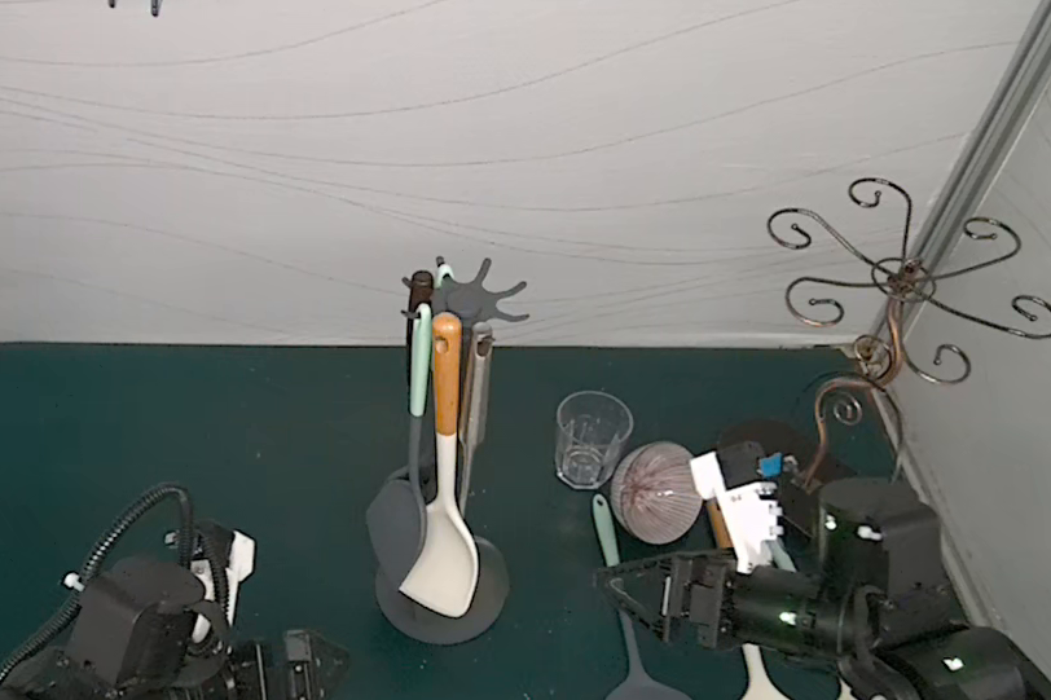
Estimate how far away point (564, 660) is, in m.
0.969
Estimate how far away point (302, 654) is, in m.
0.645
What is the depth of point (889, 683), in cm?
55.2
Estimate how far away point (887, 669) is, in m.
0.563
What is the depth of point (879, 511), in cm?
56.5
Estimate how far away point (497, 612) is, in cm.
98.9
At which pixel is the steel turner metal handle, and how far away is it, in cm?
(478, 353), 70.6 cm
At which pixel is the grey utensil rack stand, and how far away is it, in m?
(473, 300), 0.715 m
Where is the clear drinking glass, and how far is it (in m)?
(593, 423), 1.104 m
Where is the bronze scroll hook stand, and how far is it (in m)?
(887, 264), 0.867 m
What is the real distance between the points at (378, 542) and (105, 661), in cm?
42.6
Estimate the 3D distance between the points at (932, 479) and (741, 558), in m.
0.660
